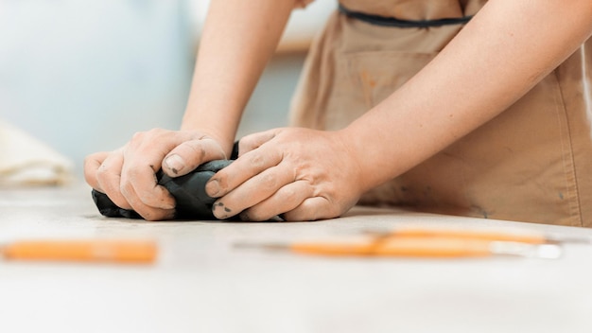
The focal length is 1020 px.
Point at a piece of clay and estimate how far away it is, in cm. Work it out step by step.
Pixel: (179, 190)
Endpoints: (98, 210), (232, 161)
Size in the image = √((232 − 98)² + (210 − 161)²) = 143 px
Real size ≈ 12.5 cm
Depth = focal length × real size / size in the image = 1020 × 12.5 / 143 = 89.2 cm
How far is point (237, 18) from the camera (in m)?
1.137
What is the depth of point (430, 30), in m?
1.116
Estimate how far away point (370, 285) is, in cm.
61.4
